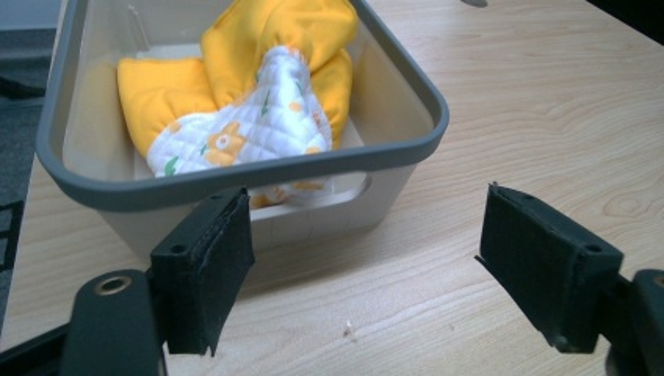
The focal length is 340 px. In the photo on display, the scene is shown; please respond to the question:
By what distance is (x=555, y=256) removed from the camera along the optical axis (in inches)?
2.83

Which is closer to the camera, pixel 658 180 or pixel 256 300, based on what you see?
pixel 256 300

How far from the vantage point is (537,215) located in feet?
0.260

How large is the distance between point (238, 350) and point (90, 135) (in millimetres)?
136

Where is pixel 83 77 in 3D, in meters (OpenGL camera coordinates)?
(-0.134, 0.060, -0.183)

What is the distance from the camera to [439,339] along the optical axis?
19.6 centimetres

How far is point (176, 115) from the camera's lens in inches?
8.60

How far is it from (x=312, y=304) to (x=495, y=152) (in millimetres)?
218

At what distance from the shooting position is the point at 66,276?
7.40 inches

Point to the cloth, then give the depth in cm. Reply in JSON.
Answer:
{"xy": [259, 101], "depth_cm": 19.9}

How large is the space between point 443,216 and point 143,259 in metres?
0.201

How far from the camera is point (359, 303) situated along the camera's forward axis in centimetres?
20.3

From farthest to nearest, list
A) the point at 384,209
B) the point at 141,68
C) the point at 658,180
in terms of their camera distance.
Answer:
the point at 658,180, the point at 141,68, the point at 384,209

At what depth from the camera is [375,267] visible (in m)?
0.219

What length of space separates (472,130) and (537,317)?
0.891 feet

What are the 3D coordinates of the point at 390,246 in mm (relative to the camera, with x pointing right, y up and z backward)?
(41, -40, -230)

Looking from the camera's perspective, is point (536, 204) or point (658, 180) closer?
point (536, 204)

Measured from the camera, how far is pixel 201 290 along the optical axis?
2.63 inches
